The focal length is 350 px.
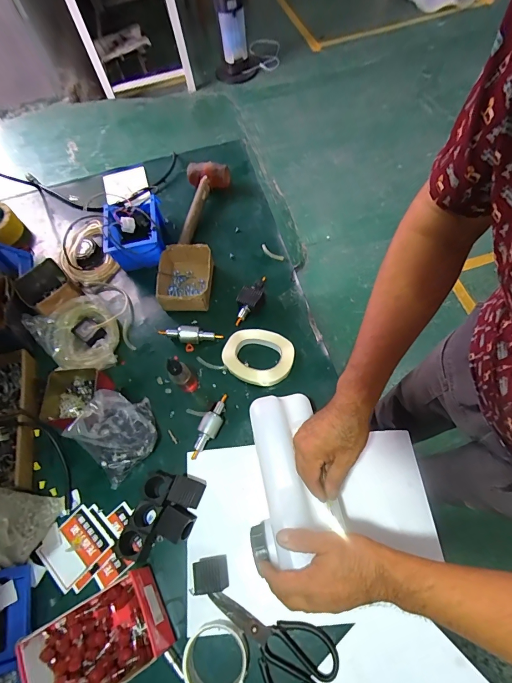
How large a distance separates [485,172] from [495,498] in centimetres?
60.7

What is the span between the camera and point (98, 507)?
22.51 inches

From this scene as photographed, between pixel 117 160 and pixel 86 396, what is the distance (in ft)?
5.857

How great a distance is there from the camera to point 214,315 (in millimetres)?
728

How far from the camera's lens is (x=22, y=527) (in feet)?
1.739

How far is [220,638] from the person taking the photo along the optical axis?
1.516 ft

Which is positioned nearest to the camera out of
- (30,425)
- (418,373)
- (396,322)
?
(396,322)

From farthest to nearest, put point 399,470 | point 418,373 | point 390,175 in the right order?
point 390,175
point 418,373
point 399,470

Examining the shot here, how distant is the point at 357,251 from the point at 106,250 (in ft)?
4.390

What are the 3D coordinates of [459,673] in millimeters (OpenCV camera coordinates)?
(271, 443, 416)

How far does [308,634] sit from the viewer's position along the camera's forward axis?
45.6cm

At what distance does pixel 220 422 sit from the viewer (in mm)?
604

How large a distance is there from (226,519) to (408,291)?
438 millimetres

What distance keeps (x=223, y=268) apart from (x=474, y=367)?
0.529m

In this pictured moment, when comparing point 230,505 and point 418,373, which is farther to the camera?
point 418,373

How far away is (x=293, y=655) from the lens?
0.445m

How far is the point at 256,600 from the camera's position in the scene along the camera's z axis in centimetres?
47.9

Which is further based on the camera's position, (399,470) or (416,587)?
(399,470)

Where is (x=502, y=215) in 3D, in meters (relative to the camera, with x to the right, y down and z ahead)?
(0.203, -0.101, 0.294)

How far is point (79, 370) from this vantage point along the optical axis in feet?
2.170

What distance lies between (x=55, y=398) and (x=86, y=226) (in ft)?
1.334

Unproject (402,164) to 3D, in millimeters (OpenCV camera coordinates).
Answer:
(828, -980, 2059)

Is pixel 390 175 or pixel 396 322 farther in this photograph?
pixel 390 175
